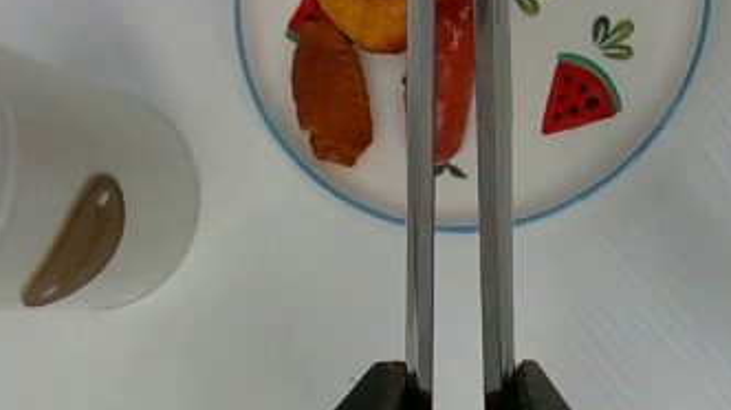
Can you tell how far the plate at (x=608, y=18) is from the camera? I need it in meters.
Around 0.369 meters.
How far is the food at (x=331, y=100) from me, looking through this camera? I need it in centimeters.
Roughly 37.3 centimeters.
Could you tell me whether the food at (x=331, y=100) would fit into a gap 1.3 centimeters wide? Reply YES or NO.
NO
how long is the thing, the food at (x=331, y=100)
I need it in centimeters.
It measures roughly 6.5 centimeters.
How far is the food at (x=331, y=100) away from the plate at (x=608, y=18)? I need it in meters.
Approximately 0.124 meters.
